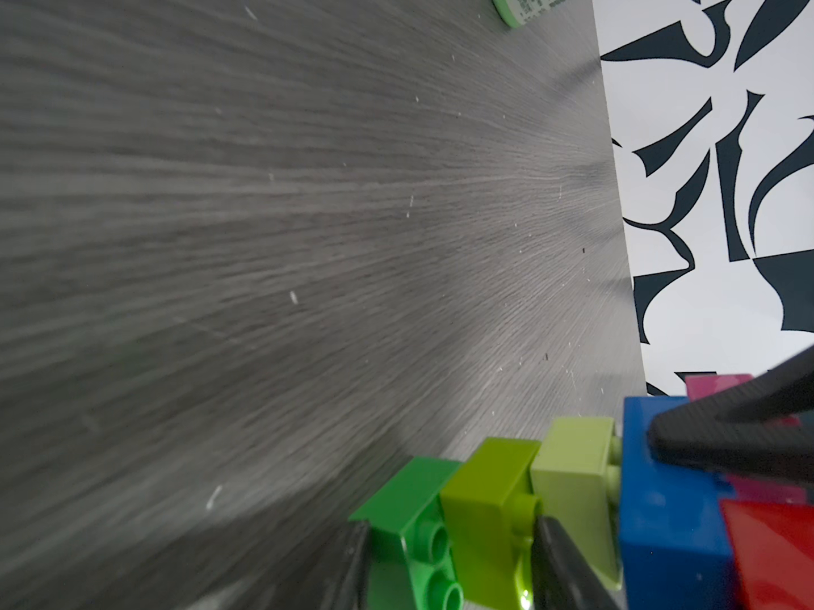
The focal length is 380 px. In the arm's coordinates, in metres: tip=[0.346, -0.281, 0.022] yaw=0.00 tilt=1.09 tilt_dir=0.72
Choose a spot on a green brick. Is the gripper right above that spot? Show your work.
Green brick: at (404, 566)
Spot straight below the gripper: (437, 543)
Offset right in the picture: about -0.017 m
Offset up in the picture: about 0.001 m
Picture right, in the arm's axes = (cos(yaw), sin(yaw)) = (cos(0.00), sin(0.00)) = (1.000, 0.000)
Picture up, in the arm's axes = (-sin(yaw), cos(yaw)) = (0.000, 1.000)
Move = offset right * picture right + offset up * picture up = -0.017 * (1.000, 0.000) + 0.001 * (0.000, 1.000) = (-0.017, 0.001) m
Goal = tip + move = (0.346, -0.281) + (-0.017, 0.001) = (0.329, -0.280) m
Length of the move = sqrt((-0.017)^2 + 0.001^2) = 0.017 m
Lined up (within 0.02 m)? 0.017 < 0.02, so yes
